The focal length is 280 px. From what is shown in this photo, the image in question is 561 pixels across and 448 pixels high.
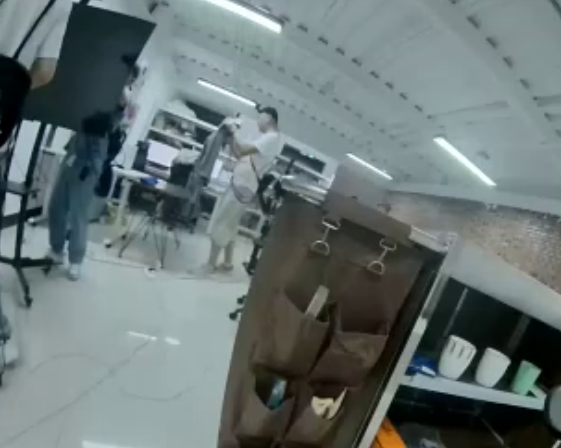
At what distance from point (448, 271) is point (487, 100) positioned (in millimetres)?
2760

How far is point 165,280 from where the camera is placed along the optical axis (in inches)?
97.65

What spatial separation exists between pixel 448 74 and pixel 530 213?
7.248 feet

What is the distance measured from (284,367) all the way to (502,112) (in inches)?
119.00

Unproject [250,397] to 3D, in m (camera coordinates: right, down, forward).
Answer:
(-0.076, 0.308, 0.479)

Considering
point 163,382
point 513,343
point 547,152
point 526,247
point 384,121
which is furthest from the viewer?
point 384,121

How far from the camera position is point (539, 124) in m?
1.91

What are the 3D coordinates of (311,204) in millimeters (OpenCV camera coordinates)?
(48, -31, 465)

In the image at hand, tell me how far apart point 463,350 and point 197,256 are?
10.275ft

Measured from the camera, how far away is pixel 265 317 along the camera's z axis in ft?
1.57

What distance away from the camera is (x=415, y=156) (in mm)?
4149

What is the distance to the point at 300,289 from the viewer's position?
47.7cm

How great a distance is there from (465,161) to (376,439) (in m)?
3.42

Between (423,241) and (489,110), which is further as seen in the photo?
(489,110)

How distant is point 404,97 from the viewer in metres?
3.13

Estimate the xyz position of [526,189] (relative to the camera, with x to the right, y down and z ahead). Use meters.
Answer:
(3.171, -0.711, 2.899)

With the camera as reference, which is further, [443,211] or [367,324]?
[443,211]

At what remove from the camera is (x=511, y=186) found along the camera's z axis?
3089mm

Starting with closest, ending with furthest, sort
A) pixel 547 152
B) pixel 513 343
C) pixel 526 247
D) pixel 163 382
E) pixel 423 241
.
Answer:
pixel 423 241 < pixel 513 343 < pixel 163 382 < pixel 547 152 < pixel 526 247

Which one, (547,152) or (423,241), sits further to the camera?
(547,152)

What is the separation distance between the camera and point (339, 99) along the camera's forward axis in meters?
4.08

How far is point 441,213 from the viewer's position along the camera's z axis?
416.2 cm

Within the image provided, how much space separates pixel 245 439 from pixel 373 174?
4.67 m
